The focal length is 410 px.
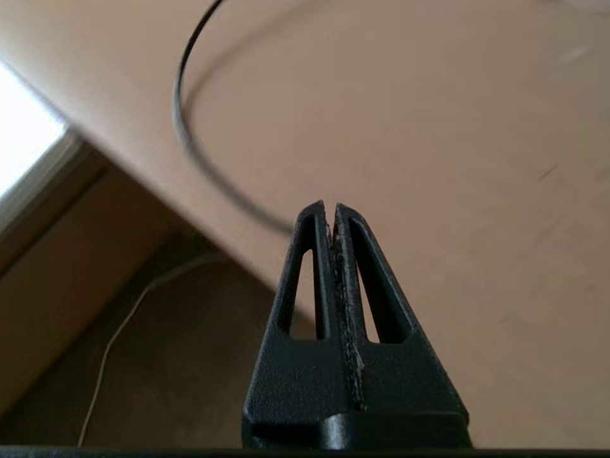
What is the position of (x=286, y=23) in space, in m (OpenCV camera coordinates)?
(-0.018, -0.204, 0.412)

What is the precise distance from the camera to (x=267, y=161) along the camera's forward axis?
1.131ft

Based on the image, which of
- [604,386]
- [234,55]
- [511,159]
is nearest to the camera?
[604,386]

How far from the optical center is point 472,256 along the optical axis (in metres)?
0.280

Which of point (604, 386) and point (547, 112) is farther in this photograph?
point (547, 112)

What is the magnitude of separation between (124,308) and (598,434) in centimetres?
111.8

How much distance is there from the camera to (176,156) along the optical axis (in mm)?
367

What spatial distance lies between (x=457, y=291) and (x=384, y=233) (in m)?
0.063

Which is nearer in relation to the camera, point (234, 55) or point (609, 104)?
point (609, 104)

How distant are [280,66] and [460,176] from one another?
196mm

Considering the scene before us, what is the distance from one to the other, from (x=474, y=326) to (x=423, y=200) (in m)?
0.095

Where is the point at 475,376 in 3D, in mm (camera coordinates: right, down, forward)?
(102, 88, 248)

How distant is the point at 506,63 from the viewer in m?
0.346

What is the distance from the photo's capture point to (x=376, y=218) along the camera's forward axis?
0.998ft

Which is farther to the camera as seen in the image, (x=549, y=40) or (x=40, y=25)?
(x=40, y=25)

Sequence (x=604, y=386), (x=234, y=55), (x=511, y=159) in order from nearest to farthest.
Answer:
(x=604, y=386), (x=511, y=159), (x=234, y=55)

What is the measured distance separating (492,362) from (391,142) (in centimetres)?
17.5

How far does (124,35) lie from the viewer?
459mm

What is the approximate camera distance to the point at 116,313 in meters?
1.120

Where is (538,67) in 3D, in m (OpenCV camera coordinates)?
(0.189, -0.131, 0.339)

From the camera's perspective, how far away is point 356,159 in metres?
0.329

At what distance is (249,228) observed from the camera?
12.46 inches

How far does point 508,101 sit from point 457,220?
4.51 inches
